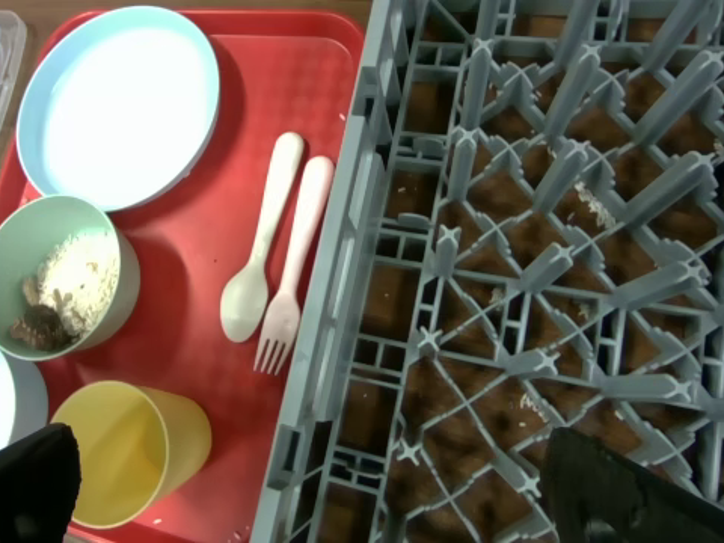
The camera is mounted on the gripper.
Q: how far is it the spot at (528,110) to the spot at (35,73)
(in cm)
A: They're about 40.2 centimeters apart.
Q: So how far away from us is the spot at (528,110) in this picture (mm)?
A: The spot at (528,110) sits about 336 millimeters away.
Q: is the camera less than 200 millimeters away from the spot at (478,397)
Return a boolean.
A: False
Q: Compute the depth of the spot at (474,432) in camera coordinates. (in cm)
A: The depth is 30.4 centimeters.
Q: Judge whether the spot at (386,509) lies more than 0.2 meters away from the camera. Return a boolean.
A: True
